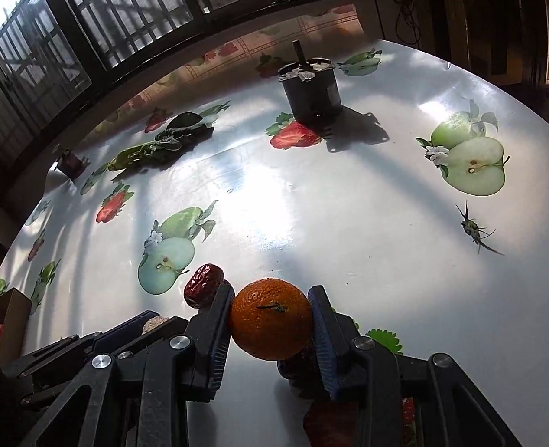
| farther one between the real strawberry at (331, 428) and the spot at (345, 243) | spot at (345, 243) |
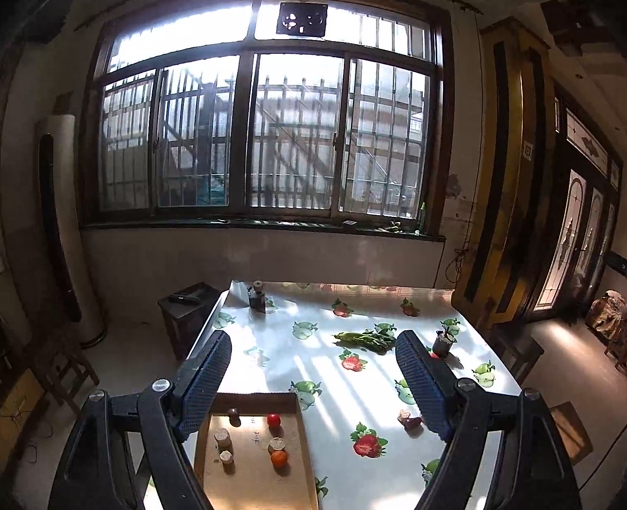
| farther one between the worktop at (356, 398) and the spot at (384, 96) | spot at (384, 96) |
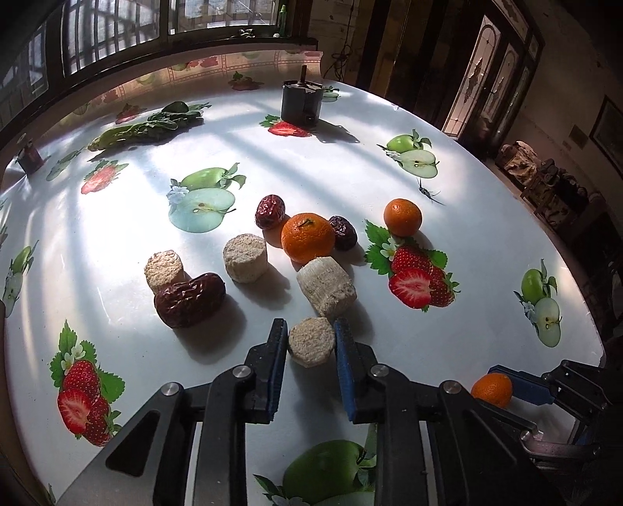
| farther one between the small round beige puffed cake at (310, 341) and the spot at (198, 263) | spot at (198, 263) |
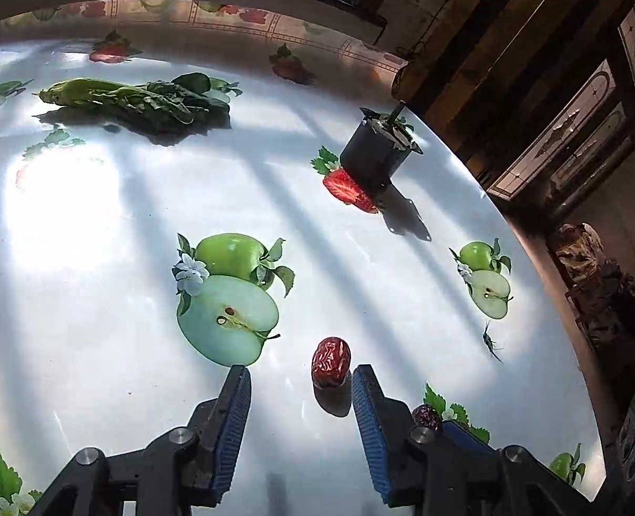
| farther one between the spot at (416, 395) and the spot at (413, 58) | spot at (413, 58) |
